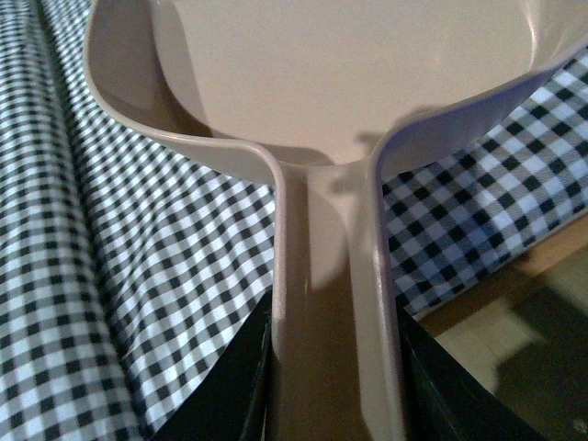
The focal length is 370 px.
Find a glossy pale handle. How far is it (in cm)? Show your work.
Position in the image: (335, 367)
Opposite edges: (274, 299), (390, 299)
Span in pixels = 390 − 274 = 116 px
Actual span ≈ 2.6 cm
Depth = focal length × actual span ÷ span in pixels = 370 × 2.6 ÷ 116 = 8.3 cm
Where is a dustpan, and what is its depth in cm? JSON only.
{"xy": [315, 100], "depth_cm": 18.0}
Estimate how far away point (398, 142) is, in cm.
9.9
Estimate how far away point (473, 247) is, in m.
0.265
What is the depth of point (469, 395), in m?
0.065
